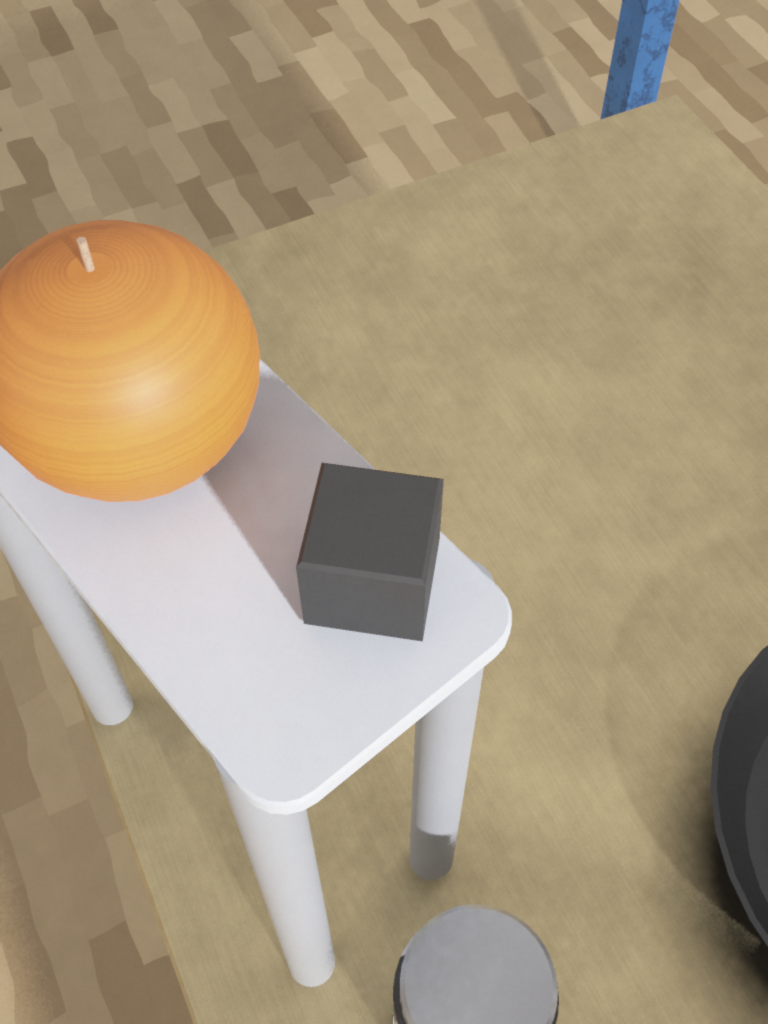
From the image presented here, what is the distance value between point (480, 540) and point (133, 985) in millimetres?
867

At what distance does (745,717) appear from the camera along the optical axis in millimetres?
580

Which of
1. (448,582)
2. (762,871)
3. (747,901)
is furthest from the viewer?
(762,871)

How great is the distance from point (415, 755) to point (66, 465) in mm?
198

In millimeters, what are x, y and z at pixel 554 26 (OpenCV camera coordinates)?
(339, -965, 2255)

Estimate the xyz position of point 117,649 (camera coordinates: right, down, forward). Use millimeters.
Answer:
(-149, 77, 636)

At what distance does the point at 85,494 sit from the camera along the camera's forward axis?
12.88 inches

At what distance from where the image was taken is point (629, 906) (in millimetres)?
558

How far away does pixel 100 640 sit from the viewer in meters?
0.549

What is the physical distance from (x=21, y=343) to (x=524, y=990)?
31.1 cm

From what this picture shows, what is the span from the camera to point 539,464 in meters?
0.703

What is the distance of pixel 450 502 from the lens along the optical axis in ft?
2.258

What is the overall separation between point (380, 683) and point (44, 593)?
0.222 meters

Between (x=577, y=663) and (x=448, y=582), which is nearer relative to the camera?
(x=448, y=582)

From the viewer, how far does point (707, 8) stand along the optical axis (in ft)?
7.497

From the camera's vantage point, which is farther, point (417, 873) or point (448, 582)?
point (417, 873)

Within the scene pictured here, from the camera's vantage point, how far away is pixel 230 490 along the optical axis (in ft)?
1.177

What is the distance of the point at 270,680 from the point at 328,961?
0.249 meters

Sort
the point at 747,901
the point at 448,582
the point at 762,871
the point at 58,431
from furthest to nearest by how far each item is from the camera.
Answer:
the point at 762,871 → the point at 747,901 → the point at 448,582 → the point at 58,431

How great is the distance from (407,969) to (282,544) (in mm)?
202

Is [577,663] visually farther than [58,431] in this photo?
Yes

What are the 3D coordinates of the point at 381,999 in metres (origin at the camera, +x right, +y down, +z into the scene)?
(-0.001, 0.230, 0.535)

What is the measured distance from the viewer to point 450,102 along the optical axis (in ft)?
6.981
